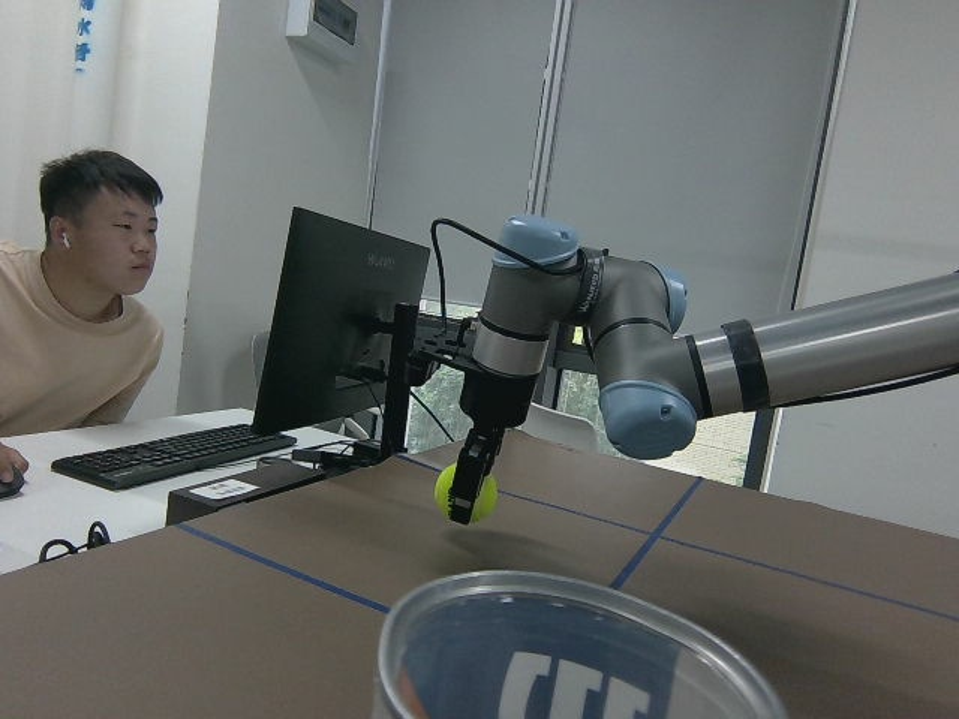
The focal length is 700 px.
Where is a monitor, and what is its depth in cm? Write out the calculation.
Pixel: (348, 273)
Endpoints: (324, 421), (362, 226)
Apparent size = sqrt((362 - 324)^2 + (421 - 226)^2) = 199 px
True size ≈ 31.7 cm
Depth = focal length * true size / apparent size = 700 * 31.7 / 199 = 111.5 cm
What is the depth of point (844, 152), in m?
2.210
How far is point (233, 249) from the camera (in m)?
2.290
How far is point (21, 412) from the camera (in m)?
1.249
